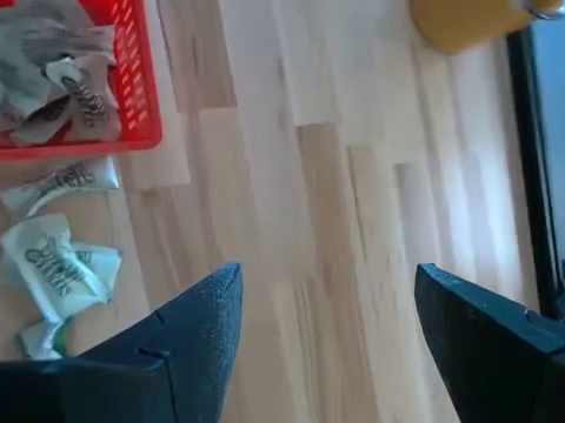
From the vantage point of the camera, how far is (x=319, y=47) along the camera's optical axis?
1.023ft

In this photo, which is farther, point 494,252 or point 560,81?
point 560,81

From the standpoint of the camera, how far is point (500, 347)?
2.63 inches

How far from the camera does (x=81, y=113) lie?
23.1 centimetres

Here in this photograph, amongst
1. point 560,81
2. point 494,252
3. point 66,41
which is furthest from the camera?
point 560,81

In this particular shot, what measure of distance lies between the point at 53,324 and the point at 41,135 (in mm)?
111

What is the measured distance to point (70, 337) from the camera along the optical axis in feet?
0.776

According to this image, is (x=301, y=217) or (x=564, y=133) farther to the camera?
(x=564, y=133)

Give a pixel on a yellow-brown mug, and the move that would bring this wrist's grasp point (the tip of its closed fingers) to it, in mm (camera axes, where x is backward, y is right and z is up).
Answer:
[476,21], offset (-204, 148, 179)

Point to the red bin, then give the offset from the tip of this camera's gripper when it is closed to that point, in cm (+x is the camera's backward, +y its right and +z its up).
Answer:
[139, 71], offset (-10.5, -9.4, 9.6)

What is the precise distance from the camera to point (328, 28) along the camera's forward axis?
1.035ft

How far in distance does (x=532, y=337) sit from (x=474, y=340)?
14mm

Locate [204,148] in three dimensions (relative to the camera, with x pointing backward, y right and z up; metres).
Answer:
(-0.273, -0.055, 0.045)

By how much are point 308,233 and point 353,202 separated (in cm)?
5.0

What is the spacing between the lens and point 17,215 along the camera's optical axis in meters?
0.225

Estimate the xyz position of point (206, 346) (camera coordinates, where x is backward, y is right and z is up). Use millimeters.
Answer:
(-76, -15, -27)

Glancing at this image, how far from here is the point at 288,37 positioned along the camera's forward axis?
0.300 m

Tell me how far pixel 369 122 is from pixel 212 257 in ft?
0.582

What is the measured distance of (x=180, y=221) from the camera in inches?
10.44
